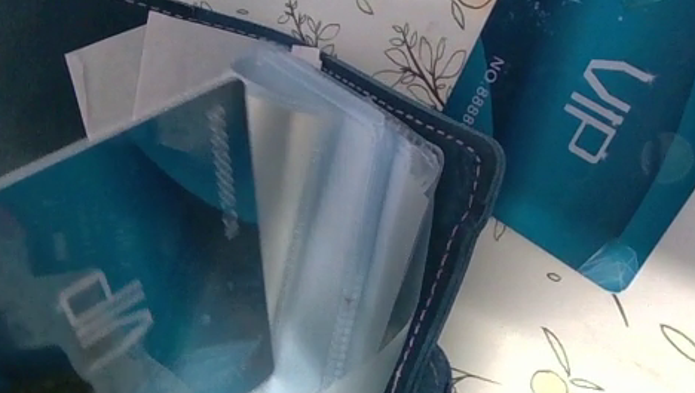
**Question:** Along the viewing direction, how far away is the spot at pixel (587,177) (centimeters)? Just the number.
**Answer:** 12.7

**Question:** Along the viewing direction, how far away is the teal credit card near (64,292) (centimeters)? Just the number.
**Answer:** 9.0

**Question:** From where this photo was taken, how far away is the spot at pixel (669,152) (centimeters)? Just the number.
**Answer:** 11.8

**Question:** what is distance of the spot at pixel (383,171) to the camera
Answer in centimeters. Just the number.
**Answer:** 10.6

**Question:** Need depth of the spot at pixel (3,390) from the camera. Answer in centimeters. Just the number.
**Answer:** 9.1

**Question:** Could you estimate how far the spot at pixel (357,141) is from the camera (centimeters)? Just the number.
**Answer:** 10.7

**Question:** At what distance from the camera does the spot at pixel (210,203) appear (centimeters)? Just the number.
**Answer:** 10.2

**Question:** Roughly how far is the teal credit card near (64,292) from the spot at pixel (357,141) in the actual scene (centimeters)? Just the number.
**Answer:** 4.9

